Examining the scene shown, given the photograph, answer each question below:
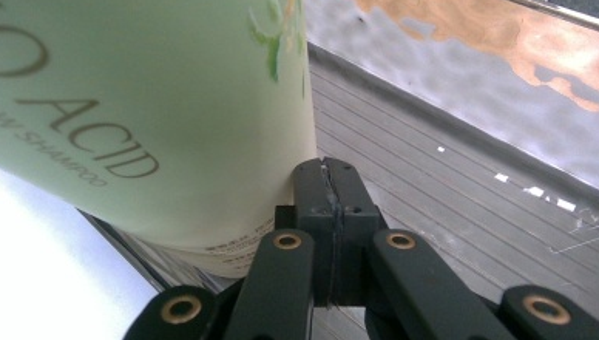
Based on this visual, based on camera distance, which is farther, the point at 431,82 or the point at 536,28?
the point at 431,82

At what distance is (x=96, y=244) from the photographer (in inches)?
6.88

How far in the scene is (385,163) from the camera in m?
0.180

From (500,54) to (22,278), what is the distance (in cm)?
25.4

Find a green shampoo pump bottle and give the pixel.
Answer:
(121, 98)

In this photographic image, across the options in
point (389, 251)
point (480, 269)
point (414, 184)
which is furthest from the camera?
point (414, 184)

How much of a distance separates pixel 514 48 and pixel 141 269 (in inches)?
7.79

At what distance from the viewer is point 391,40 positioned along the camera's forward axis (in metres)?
0.177

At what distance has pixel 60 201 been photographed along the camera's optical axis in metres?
0.187

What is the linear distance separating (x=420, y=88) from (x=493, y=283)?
106 millimetres

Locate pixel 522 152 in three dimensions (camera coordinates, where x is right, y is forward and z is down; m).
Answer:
(0.116, 0.175, -0.009)

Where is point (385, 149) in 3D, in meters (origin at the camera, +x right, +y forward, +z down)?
(0.047, 0.184, -0.011)

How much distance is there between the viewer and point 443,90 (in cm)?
18.1

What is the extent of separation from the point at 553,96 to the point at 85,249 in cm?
23.5

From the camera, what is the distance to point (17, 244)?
17.9 cm

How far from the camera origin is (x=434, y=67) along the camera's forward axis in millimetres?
172

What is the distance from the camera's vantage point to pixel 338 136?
0.190 metres

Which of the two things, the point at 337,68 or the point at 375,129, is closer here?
the point at 375,129
